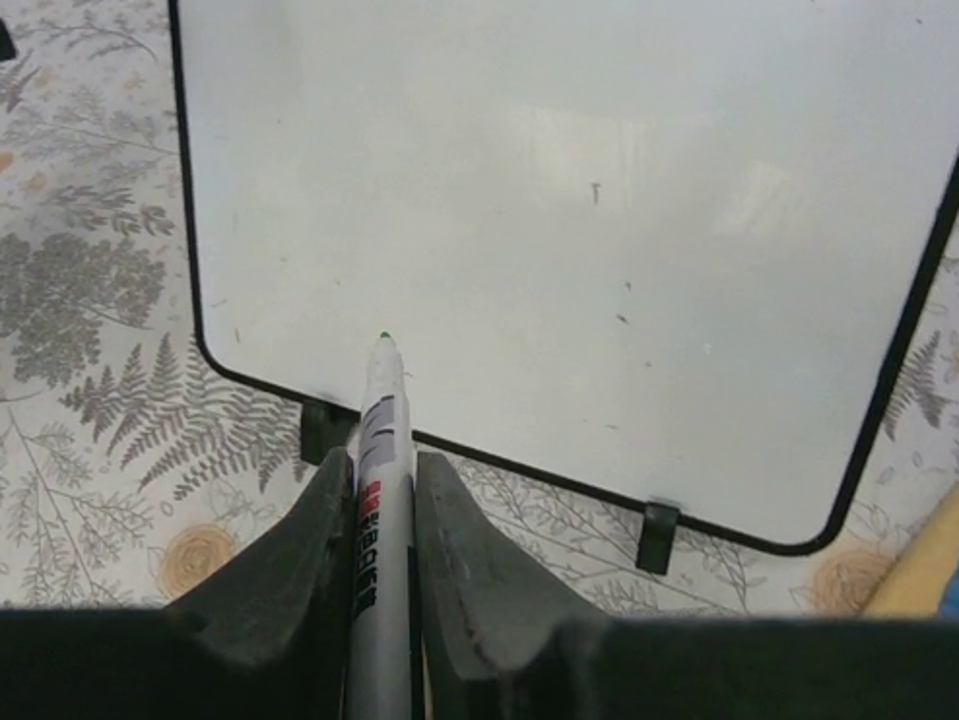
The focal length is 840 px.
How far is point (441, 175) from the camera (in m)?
0.320
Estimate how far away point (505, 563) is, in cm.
9.4
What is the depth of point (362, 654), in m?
0.097
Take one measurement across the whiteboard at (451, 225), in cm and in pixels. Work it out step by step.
Real size ≈ 29.0 cm
Opposite edges: (189, 212), (924, 250)
Apparent size = √((924 − 189)² + (250 − 212)²) = 736 px
